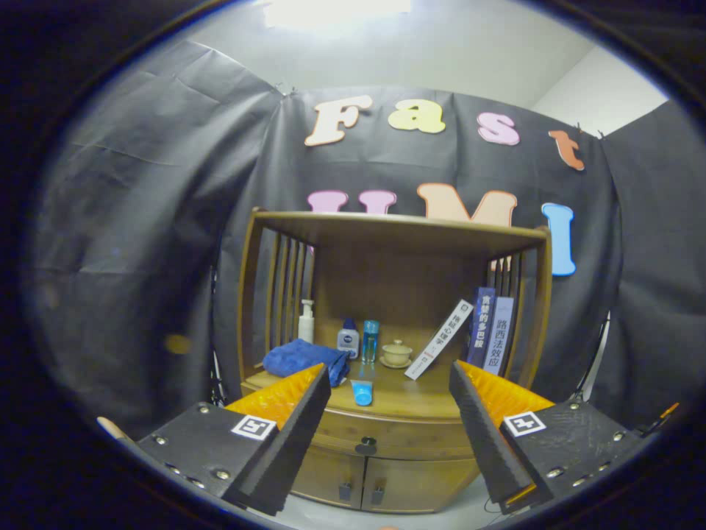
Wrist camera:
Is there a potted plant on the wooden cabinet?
No, there is no potted plant on the cabinet.
Which is nearest the camera out of the saucer located at (396, 364) and the point located at (401, 397)? Answer in a sentence.
The point located at (401, 397) is the nearer one.
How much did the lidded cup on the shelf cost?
Can't tell from the photo.
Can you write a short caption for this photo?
A two-jawed gripper reaches toward a wooden cabinet holding books, bottles and a blue cloth.
